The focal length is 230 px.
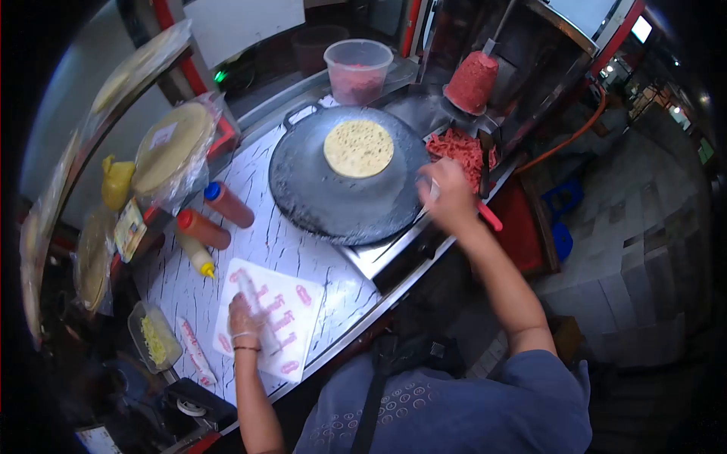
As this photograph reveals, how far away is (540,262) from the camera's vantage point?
0.723m

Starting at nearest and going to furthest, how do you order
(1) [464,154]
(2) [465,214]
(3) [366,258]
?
(2) [465,214]
(3) [366,258]
(1) [464,154]

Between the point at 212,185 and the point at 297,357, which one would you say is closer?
the point at 212,185

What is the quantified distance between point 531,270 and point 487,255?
602mm

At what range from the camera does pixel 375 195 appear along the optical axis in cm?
45.6

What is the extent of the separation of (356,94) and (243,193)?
453 millimetres

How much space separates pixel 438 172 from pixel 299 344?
1.575ft

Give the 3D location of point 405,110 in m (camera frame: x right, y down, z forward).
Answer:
(0.112, -0.427, 0.704)

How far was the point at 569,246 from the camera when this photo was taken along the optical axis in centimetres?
137.2

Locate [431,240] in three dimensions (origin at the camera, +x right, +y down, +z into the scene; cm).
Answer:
(13.3, 1.1, 50.8)

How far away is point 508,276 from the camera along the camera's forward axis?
34.1 centimetres

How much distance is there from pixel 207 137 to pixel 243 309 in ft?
1.219

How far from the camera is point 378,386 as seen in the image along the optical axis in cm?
32.0

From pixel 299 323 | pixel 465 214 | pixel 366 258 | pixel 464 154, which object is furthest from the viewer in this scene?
pixel 464 154

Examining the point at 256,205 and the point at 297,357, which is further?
the point at 256,205

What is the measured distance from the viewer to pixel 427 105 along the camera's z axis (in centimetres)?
77.1

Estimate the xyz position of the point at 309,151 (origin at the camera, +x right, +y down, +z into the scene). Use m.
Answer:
(-0.137, -0.183, 0.472)

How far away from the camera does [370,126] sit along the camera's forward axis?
496mm

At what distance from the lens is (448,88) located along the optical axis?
1.677 feet

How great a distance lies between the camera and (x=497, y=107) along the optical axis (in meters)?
0.607

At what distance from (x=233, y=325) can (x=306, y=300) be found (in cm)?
18.7

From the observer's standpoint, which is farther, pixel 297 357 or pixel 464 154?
pixel 464 154

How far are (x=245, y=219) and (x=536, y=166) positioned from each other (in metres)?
2.488
